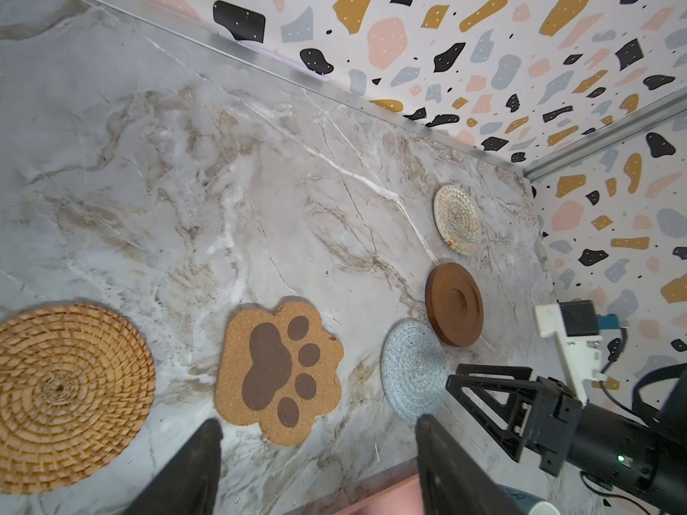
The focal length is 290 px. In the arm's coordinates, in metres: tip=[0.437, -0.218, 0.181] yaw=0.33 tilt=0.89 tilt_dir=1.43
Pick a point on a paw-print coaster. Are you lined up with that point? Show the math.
Paw-print coaster: at (278, 383)
Spot straight below the gripper: (211, 397)
Offset right in the picture ≈ 0.055 m
Offset up in the picture ≈ 0.009 m
Picture right, in the arm's axes = (cos(yaw), sin(yaw)) = (cos(0.33), sin(0.33)) = (0.946, 0.324)
Picture up, in the arm's axes = (-sin(yaw), cos(yaw)) = (-0.324, 0.946)
Move = offset right · picture right + offset up · picture up = 0.055 · (0.946, 0.324) + 0.009 · (-0.324, 0.946) = (0.049, 0.026) m
Target = tip + move = (0.437, -0.218) + (0.049, 0.026) = (0.486, -0.192) m
Distance to move = √(0.049² + 0.026²) = 0.055 m
Lined up (within 0.02 m)? 0.055 ≥ 0.02, so no
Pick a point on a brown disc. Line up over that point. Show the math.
Brown disc: at (452, 294)
Spot straight below the gripper: (211, 397)
Offset right in the picture ≈ 0.311 m
Offset up in the picture ≈ 0.110 m
Picture right, in the arm's axes = (cos(yaw), sin(yaw)) = (cos(0.33), sin(0.33)) = (0.946, 0.324)
Picture up, in the arm's axes = (-sin(yaw), cos(yaw)) = (-0.324, 0.946)
Move = offset right · picture right + offset up · picture up = 0.311 · (0.946, 0.324) + 0.110 · (-0.324, 0.946) = (0.259, 0.205) m
Target = tip + move = (0.437, -0.218) + (0.259, 0.205) = (0.696, -0.013) m
Distance to move = √(0.259² + 0.205²) = 0.330 m
Lined up before moving (within 0.02 m)? 0.330 ≥ 0.02, so no
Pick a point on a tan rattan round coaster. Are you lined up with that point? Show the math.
Tan rattan round coaster: at (46, 398)
Spot straight below the gripper: (211, 397)
Offset right in the picture ≈ -0.102 m
Offset up in the picture ≈ 0.005 m
Picture right, in the arm's axes = (cos(yaw), sin(yaw)) = (cos(0.33), sin(0.33)) = (0.946, 0.324)
Picture up, in the arm's axes = (-sin(yaw), cos(yaw)) = (-0.324, 0.946)
Move = offset right · picture right + offset up · picture up = -0.102 · (0.946, 0.324) + 0.005 · (-0.324, 0.946) = (-0.098, -0.028) m
Target = tip + move = (0.437, -0.218) + (-0.098, -0.028) = (0.339, -0.246) m
Distance to move = √((-0.098)² + (-0.028)²) = 0.102 m
Lined up (within 0.02 m)? 0.102 ≥ 0.02, so no
